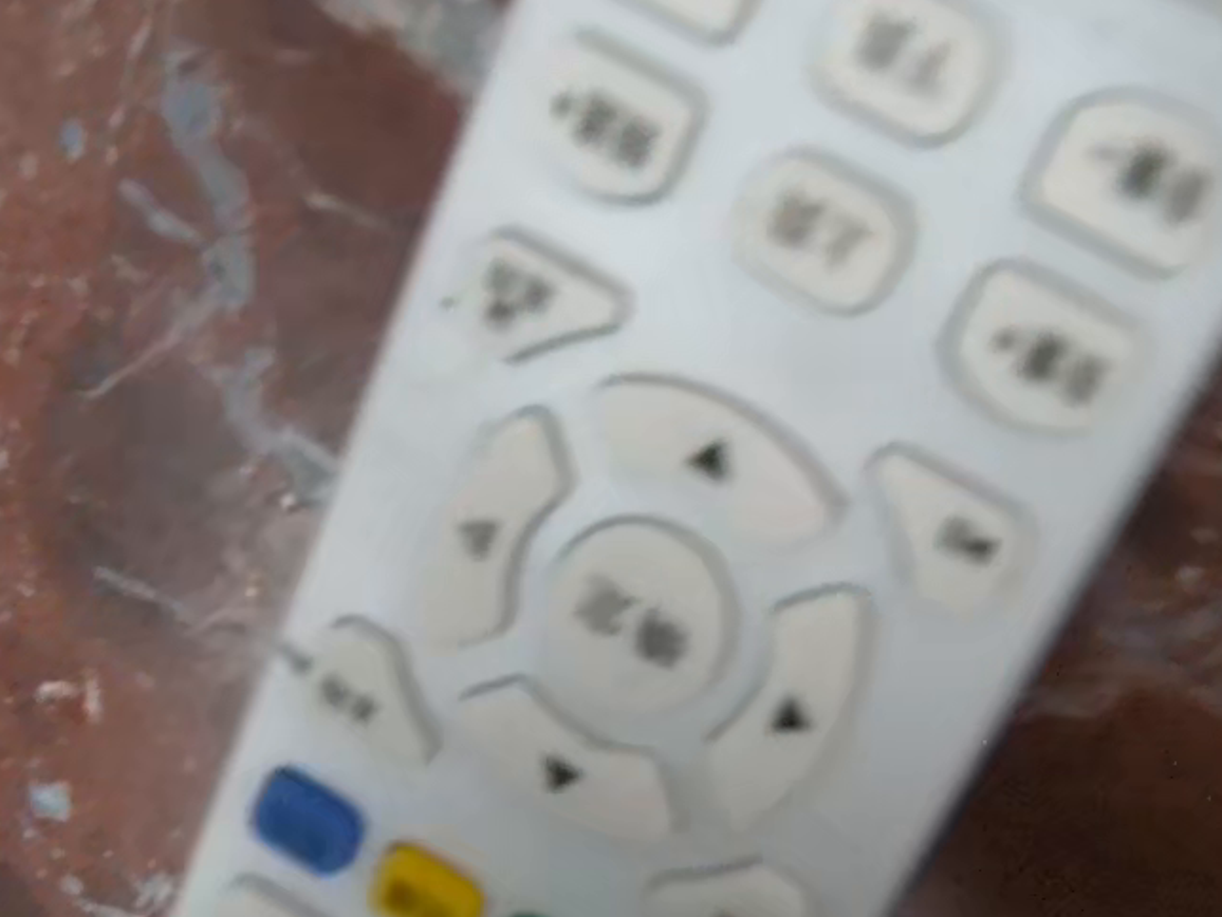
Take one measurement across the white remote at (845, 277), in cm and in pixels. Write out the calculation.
Real span ≈ 4.7 cm
Edge pixels: (496, 71), (1156, 462)
Span in pixels = sqrt((1156 - 496)^2 + (462 - 71)^2) = 767 px
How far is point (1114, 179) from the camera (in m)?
0.074
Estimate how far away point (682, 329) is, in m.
0.083
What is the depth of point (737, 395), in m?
0.083
